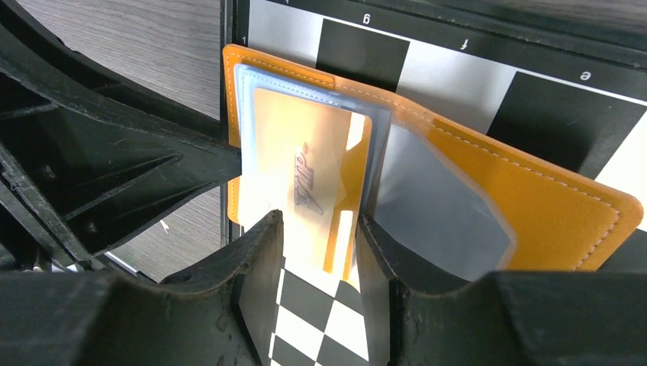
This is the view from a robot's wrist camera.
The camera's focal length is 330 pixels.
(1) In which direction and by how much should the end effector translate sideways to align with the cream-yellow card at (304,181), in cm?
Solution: left by 0.6 cm
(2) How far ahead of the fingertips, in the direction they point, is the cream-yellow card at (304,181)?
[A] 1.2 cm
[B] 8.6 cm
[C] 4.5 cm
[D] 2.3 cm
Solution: [A]
